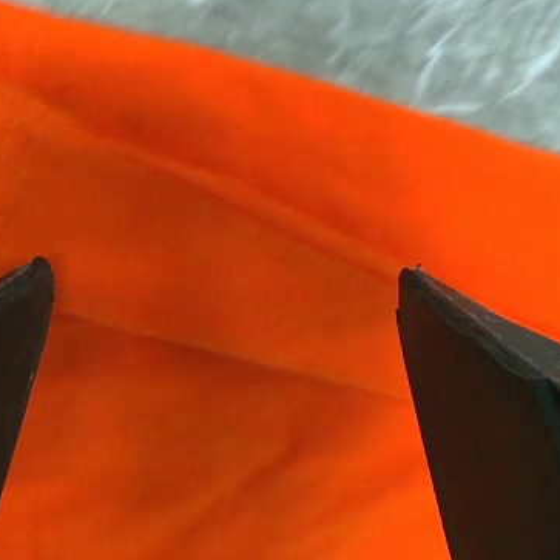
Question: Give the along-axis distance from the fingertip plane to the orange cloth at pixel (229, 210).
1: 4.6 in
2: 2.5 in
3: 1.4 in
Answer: 3

